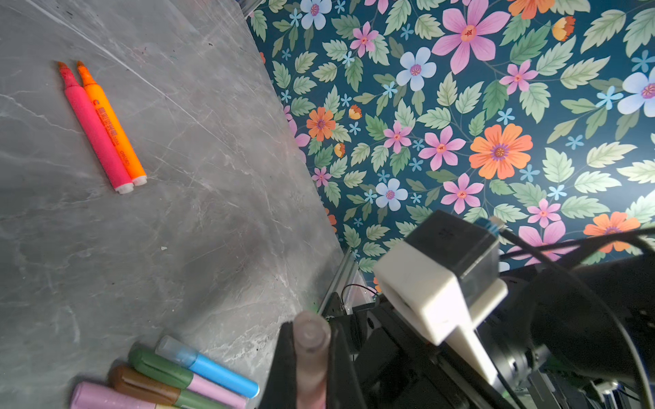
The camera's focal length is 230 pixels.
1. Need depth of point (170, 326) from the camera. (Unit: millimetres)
approx. 229 mm
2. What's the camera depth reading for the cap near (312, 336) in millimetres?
approx. 80 mm
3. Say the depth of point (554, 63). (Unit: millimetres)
approx. 472 mm
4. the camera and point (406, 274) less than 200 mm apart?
yes
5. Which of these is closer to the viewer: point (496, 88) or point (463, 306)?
point (463, 306)
